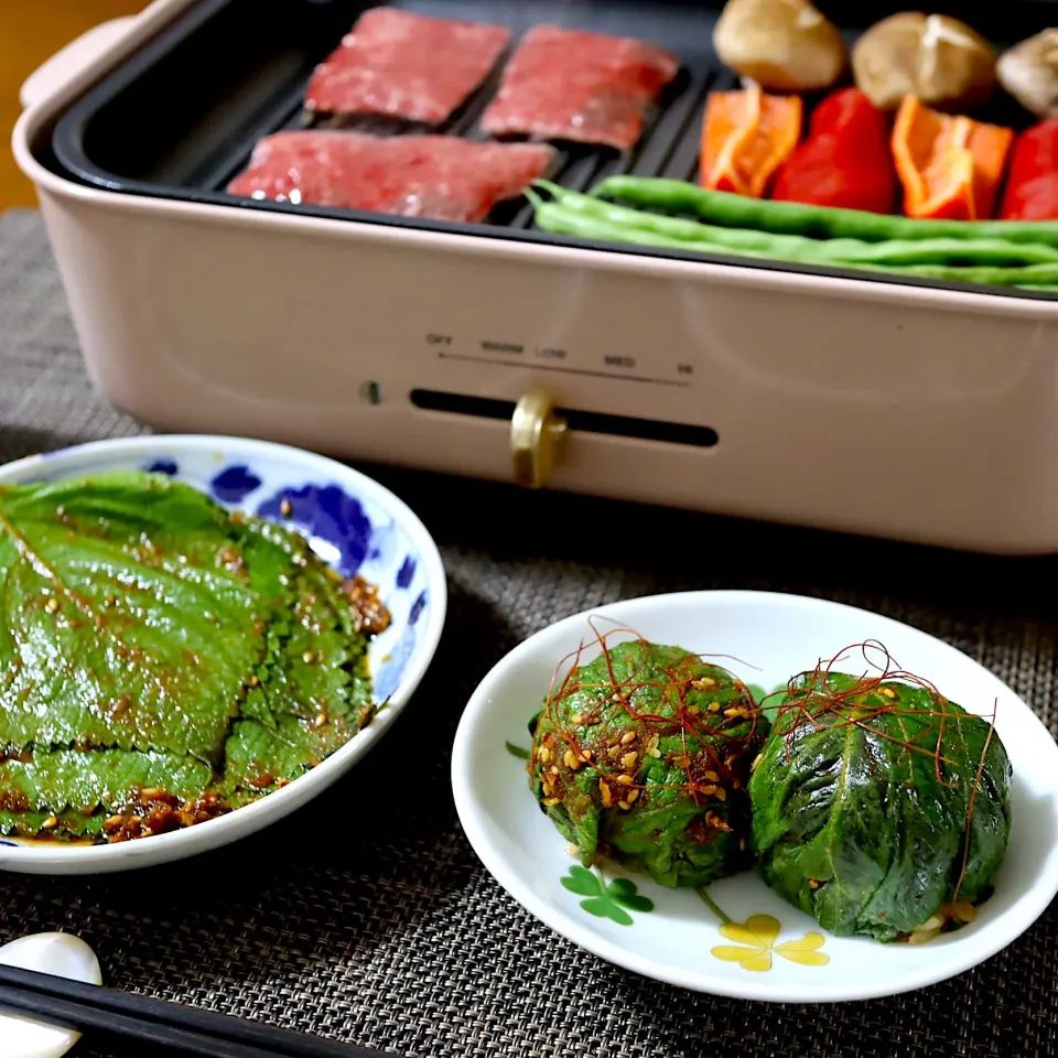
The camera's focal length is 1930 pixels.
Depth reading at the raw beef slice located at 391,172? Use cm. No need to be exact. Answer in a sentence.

The raw beef slice located at 391,172 sits about 67 cm away.

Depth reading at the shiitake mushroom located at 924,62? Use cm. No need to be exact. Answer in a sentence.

The shiitake mushroom located at 924,62 sits about 70 cm away.

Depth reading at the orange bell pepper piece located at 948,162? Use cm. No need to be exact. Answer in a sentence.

The orange bell pepper piece located at 948,162 sits about 67 cm away.

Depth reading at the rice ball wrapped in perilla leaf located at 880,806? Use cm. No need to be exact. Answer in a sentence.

The rice ball wrapped in perilla leaf located at 880,806 sits about 51 cm away.

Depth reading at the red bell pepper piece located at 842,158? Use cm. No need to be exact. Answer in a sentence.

The red bell pepper piece located at 842,158 sits about 67 cm away.

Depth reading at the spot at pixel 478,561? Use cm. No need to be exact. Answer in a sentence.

The spot at pixel 478,561 sits about 67 cm away.

